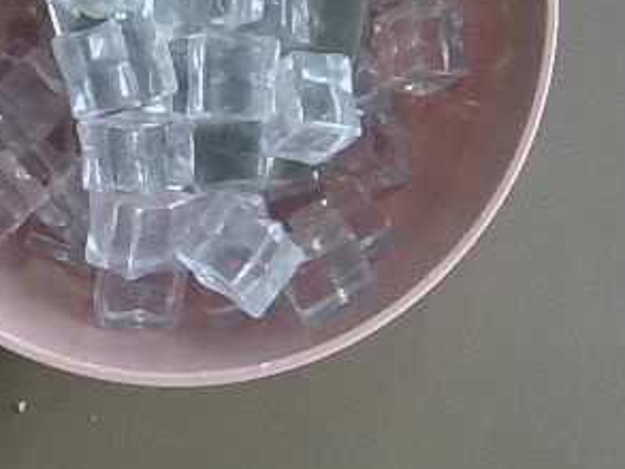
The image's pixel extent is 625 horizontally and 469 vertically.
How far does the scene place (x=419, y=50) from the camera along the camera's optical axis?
30.6 cm

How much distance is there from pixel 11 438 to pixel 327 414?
0.11 m

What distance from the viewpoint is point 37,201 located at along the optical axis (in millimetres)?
289

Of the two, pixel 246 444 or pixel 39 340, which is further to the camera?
pixel 246 444

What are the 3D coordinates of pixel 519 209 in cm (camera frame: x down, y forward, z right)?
(-0.9, 36.8, 7.4)

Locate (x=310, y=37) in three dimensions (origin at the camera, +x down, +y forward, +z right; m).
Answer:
(-0.054, 0.276, -0.001)

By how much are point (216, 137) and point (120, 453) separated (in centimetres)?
13.2

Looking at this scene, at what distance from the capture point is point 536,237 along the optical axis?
369 millimetres

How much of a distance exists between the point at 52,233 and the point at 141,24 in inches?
3.11

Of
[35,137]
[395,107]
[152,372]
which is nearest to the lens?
[152,372]

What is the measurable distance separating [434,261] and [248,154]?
0.193 ft

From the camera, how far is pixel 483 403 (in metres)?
0.36

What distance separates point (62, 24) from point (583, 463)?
9.54 inches

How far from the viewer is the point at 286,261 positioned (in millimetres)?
260

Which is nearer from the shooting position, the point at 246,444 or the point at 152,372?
the point at 152,372

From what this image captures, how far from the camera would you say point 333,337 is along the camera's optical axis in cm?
25.8

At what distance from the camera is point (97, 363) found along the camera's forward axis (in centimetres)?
25.0

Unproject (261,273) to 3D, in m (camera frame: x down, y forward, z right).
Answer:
(0.010, 0.256, -0.013)

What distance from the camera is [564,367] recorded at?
0.37 meters

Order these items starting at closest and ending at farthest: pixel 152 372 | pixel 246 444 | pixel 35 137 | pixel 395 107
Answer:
pixel 152 372, pixel 35 137, pixel 395 107, pixel 246 444

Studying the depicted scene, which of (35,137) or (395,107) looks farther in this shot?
(395,107)

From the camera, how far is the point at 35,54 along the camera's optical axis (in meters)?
0.29

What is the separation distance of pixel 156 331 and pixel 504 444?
0.479ft
